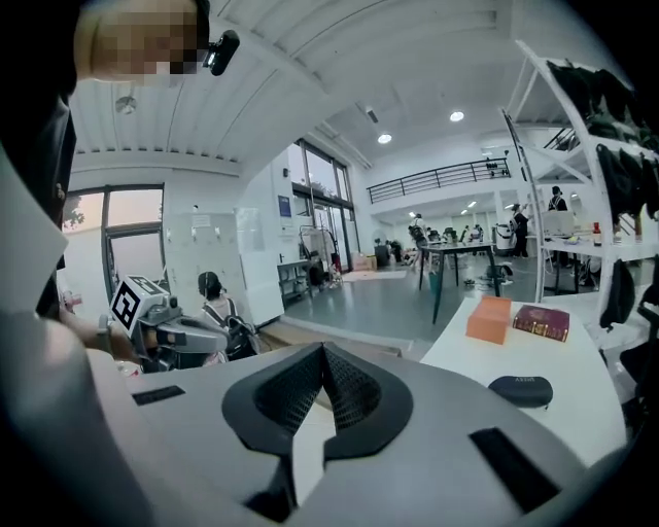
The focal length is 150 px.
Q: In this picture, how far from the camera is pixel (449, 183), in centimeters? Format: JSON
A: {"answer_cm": 458.2}
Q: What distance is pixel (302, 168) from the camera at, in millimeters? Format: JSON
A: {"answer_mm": 4079}
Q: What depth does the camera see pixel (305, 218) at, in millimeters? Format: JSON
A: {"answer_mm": 3879}
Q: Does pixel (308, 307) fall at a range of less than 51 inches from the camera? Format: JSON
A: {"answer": false}
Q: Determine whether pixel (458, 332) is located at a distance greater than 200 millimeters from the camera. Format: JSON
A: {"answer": true}
